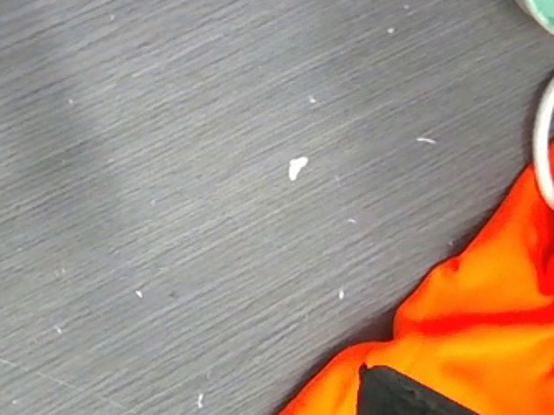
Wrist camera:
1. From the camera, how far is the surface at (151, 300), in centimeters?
28.0 cm.
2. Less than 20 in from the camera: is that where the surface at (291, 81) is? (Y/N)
Y.
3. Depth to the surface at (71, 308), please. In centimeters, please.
The camera is 26.4 cm from the surface at (71, 308).
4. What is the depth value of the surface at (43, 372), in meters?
Its depth is about 0.262 m.
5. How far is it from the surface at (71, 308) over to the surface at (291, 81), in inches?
Roughly 4.9 in in a straight line.
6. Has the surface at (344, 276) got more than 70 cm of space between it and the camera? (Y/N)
N.
